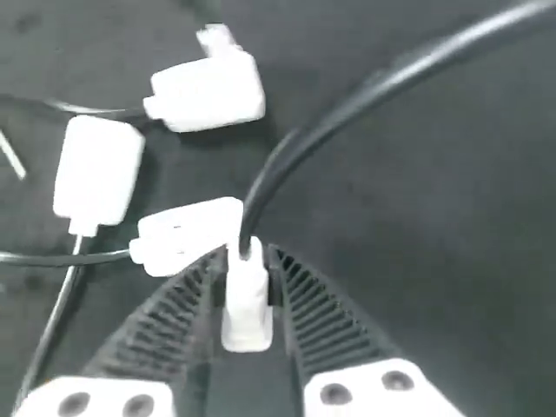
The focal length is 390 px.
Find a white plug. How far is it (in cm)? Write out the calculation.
Location: (101, 149)
Edges: (84, 235), (109, 120)
Apparent size = √((109 − 84)² + (235 − 120)²) = 118 px
Real size ≈ 5.8 cm
Distance = focal length × real size ÷ apparent size = 390 × 5.8 ÷ 118 = 19.2 cm
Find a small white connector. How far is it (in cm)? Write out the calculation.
Location: (248, 312)
Edges: (226, 294), (268, 294)
Apparent size = 268 − 226 = 42 px
Real size ≈ 1.3 cm
Distance = focal length × real size ÷ apparent size = 390 × 1.3 ÷ 42 = 12.1 cm
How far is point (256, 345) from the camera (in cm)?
12.5
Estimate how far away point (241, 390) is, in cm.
18.4
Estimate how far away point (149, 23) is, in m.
0.231
